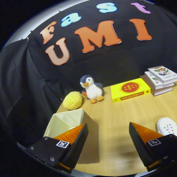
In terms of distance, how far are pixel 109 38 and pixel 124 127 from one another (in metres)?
0.741

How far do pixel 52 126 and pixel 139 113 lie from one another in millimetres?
436

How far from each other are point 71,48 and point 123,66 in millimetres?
529

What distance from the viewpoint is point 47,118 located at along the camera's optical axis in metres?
0.907

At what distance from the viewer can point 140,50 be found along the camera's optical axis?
1.735ft

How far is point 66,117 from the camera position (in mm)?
364

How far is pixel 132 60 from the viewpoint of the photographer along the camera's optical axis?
1.992ft

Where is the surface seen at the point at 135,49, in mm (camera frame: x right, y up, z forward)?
(382, 402, 542)

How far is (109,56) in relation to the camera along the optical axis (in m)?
0.649

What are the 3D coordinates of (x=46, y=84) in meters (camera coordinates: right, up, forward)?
(-0.555, 0.068, 0.963)

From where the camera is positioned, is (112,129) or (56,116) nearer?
(112,129)

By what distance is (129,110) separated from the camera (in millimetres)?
370

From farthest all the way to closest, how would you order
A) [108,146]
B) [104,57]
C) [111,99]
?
1. [104,57]
2. [111,99]
3. [108,146]

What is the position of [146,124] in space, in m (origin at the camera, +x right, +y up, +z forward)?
(0.241, -0.185, 0.248)

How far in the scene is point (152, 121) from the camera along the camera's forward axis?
24.4cm

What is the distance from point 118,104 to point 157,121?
0.847 ft

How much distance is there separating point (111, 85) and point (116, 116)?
18.97 inches

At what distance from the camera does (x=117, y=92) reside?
0.498m

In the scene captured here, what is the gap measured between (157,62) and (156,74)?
11.70 inches

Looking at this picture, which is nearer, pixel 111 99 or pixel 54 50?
pixel 111 99

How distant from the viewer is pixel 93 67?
753 mm

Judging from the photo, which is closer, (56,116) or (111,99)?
(56,116)

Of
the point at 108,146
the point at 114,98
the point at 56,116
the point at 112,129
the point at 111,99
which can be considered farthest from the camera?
the point at 111,99
